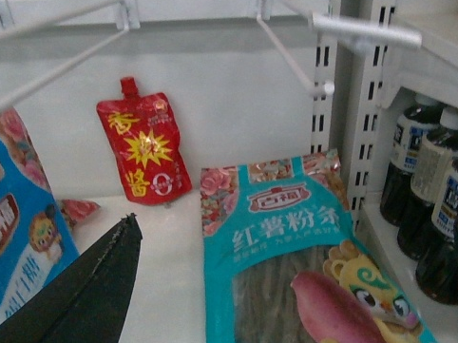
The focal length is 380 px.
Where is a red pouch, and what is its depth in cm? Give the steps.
Position in the image: (139, 123)
Edge pixels: (123, 78), (166, 202)
Size in the image = √((166 − 123)² + (202 − 78)²) = 131 px
Real size ≈ 17.4 cm
Distance from the camera = focal length × real size ÷ size in the image = 380 × 17.4 ÷ 131 = 50.5 cm
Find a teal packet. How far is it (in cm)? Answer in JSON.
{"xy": [299, 295], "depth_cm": 33.7}
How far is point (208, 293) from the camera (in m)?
0.368
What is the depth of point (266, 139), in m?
0.551
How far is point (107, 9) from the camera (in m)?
0.418
